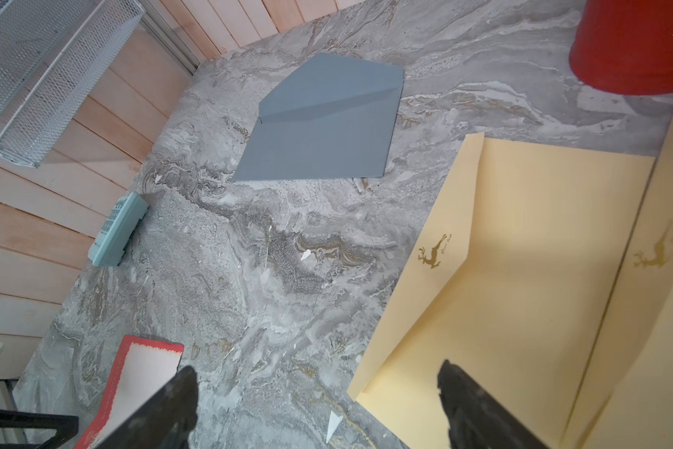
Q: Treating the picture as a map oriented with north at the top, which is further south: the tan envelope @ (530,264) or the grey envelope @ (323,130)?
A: The tan envelope.
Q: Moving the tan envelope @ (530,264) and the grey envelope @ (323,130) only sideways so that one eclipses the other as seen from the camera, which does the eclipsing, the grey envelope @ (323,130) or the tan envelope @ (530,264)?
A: The tan envelope.
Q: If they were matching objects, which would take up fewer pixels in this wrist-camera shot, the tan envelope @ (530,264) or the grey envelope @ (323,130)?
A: The grey envelope.
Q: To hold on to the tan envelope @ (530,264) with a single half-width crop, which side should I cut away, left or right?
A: Left.
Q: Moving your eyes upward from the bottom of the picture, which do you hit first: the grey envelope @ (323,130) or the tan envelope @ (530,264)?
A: The tan envelope.
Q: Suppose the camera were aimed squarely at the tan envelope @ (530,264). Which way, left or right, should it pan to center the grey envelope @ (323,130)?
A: Left.
